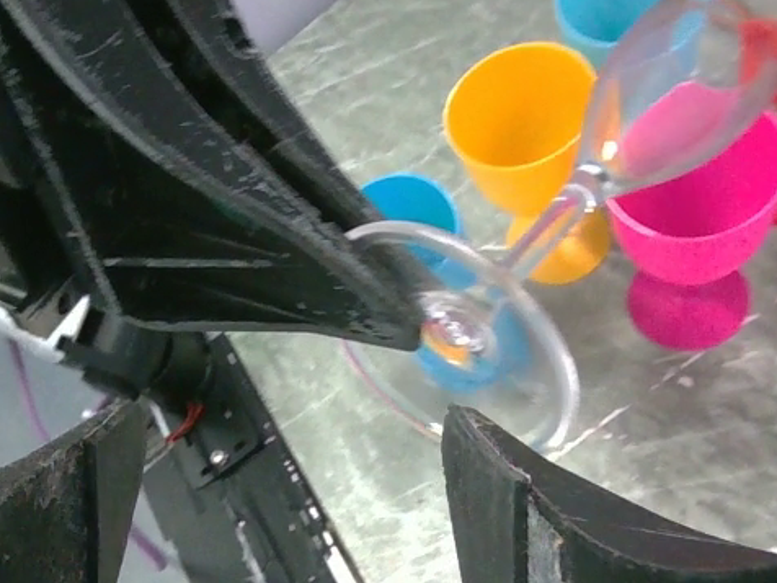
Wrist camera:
Query: Pulling the pink goblet at (722, 191) toward the side edge of the photo it's closest to: right or left?
Result: right
Query: Which way should the camera pan to bring the pink goblet at (722, 191) to the middle of the frame: left or right?
Result: right
